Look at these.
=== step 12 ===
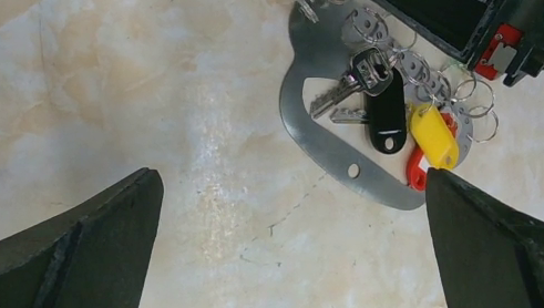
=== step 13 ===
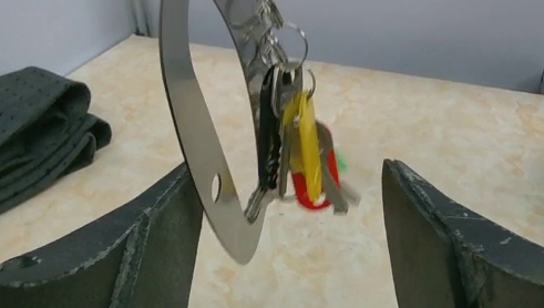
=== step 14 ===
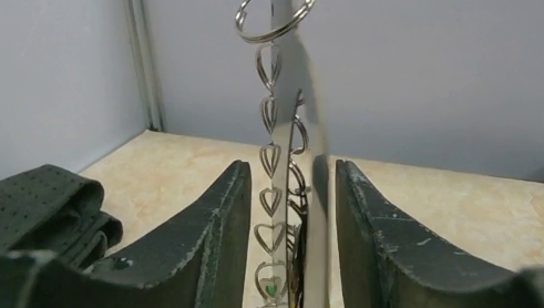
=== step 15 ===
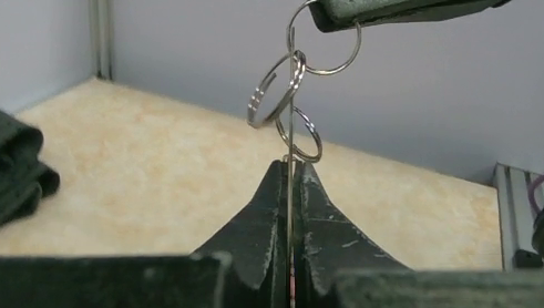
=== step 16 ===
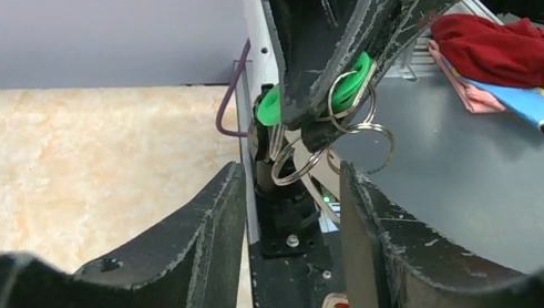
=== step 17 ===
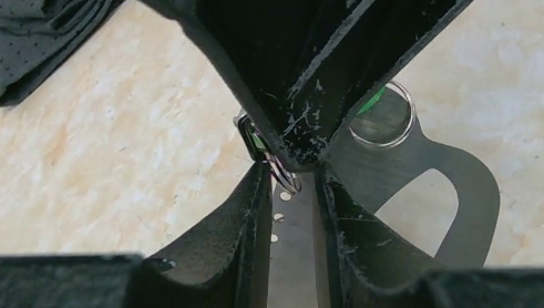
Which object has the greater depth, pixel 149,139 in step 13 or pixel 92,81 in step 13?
pixel 92,81 in step 13
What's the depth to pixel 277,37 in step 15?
0.769 meters
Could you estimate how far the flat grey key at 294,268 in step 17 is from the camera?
0.265 meters
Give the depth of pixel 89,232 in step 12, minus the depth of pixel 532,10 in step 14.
-0.524 meters
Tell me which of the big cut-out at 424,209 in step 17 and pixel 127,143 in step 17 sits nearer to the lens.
the big cut-out at 424,209 in step 17
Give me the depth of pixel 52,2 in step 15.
0.769 meters
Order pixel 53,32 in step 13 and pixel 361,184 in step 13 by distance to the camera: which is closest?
pixel 361,184 in step 13
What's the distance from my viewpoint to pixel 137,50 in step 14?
0.910 meters
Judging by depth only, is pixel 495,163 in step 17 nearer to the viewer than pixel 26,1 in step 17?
yes
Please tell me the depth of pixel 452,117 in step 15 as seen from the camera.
0.730 meters
